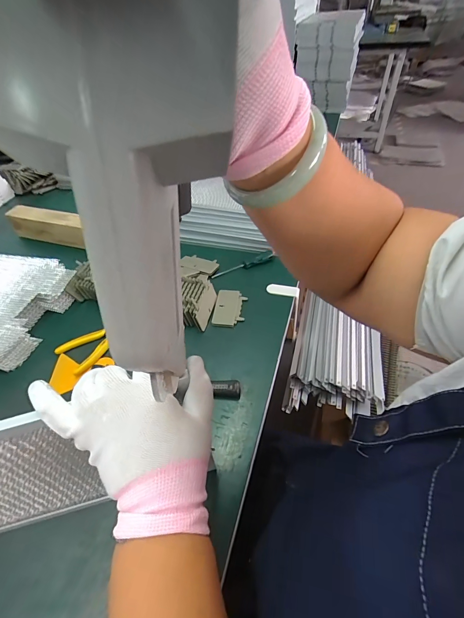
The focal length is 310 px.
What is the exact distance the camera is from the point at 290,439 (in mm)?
517

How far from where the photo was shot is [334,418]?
2.334 feet

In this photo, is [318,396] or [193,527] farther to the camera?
[318,396]

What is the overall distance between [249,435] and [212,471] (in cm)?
6.7

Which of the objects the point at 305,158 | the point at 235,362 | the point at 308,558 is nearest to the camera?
the point at 305,158

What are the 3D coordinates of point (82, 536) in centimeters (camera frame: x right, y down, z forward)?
(-17.8, 27.1, 36.9)

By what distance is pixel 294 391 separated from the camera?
0.640m

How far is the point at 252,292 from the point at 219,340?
124 mm

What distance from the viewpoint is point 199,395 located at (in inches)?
10.15

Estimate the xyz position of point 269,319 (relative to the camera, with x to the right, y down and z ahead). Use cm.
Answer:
(6.7, 1.9, 56.3)

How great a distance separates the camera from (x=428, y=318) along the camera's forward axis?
239 millimetres

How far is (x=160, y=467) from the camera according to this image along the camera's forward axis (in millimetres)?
218

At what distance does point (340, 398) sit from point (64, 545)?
48.9 centimetres

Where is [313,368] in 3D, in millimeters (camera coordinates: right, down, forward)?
(162, 120, 619)

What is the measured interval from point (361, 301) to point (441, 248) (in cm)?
8.5

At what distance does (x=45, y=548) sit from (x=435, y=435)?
43.3cm

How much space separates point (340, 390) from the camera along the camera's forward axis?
0.607 m

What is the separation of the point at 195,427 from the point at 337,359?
0.414m

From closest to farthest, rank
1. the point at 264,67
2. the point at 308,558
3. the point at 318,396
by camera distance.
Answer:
the point at 264,67
the point at 308,558
the point at 318,396

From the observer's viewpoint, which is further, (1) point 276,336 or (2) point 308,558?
(1) point 276,336

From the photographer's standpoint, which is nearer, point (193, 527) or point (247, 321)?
point (193, 527)

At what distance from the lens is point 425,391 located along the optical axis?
0.817 ft

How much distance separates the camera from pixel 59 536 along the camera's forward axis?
36.9 centimetres
